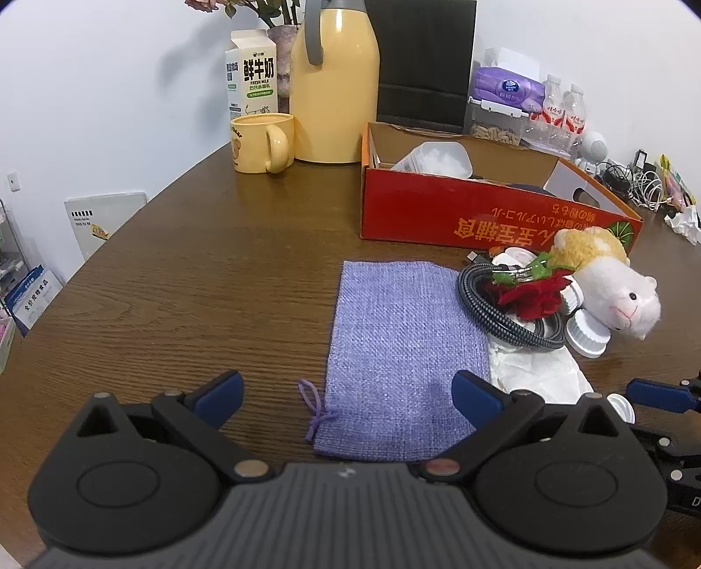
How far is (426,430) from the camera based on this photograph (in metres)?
0.151

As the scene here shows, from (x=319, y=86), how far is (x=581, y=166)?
2.071ft

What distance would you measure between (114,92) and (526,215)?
0.982 meters

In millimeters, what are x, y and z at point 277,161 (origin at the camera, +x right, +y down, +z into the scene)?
(-91, -168, 391)

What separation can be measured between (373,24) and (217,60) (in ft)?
1.209

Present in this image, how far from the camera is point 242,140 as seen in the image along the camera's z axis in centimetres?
40.3

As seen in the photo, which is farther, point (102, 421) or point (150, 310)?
point (150, 310)

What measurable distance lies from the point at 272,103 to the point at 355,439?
1.820 feet

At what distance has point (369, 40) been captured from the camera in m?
0.373

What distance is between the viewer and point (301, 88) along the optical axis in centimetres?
40.3

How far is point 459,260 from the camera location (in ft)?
0.924

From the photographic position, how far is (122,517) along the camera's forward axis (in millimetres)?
36

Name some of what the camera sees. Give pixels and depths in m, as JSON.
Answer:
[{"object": "red cardboard box", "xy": [460, 215], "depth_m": 0.271}, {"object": "yellow mug", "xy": [263, 142], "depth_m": 0.400}, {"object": "flat purple pouch", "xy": [403, 342], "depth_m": 0.190}]

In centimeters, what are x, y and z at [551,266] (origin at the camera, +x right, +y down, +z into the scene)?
(14.1, -1.8, 19.4)

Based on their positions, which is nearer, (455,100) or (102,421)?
(102,421)

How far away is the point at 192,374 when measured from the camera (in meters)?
0.180

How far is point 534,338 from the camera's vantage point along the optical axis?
17.6 cm

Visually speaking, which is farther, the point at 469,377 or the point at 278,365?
the point at 278,365
